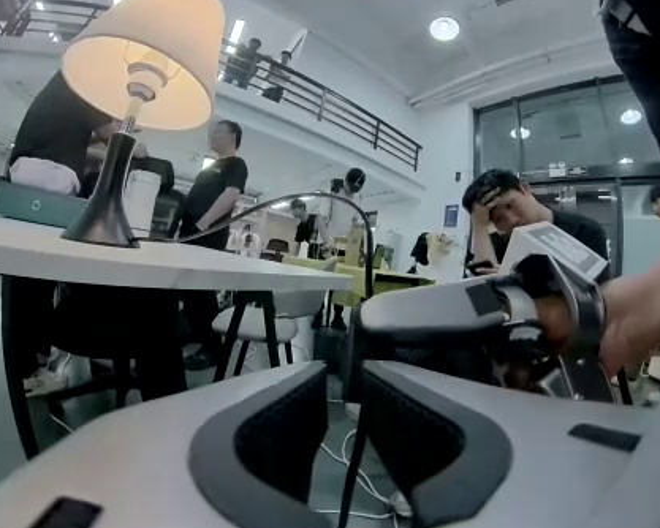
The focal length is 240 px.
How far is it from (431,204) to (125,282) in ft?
16.68

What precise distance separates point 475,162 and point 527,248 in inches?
200.18

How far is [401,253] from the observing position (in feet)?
16.68

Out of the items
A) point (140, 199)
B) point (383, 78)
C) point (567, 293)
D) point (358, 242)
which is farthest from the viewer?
point (383, 78)

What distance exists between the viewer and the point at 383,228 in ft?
18.30

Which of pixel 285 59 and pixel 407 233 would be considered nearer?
pixel 285 59

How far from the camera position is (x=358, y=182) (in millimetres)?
2308

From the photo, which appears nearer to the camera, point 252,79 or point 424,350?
point 424,350

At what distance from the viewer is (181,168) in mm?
3924

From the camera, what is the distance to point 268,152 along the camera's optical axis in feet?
11.71

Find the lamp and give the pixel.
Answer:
[144,32]

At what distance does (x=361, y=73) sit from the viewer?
153.01 inches

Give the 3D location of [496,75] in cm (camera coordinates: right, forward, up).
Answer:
(303.1, 307.4, 348.1)

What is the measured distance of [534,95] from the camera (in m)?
2.96

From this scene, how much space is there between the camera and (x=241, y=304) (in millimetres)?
852

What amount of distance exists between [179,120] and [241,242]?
2.97 m

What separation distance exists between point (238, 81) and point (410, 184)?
3.60 m

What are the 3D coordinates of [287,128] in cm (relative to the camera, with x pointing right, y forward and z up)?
(-62.0, 305.5, 189.2)
